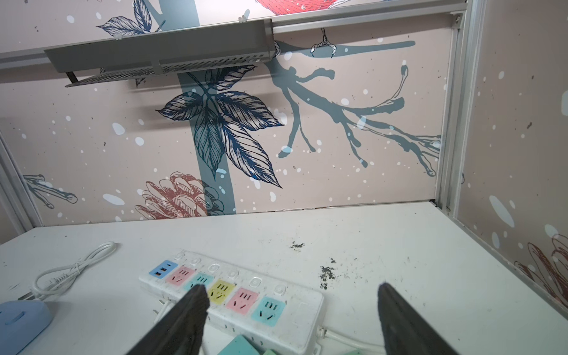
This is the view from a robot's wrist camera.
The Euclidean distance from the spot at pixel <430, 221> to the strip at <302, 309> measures 352 millimetres.
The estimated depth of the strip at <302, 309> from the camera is 278 millimetres.
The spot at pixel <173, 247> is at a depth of 490 millimetres.
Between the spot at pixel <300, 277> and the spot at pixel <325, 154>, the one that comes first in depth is the spot at pixel <300, 277>.
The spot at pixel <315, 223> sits 506 millimetres from the camera.
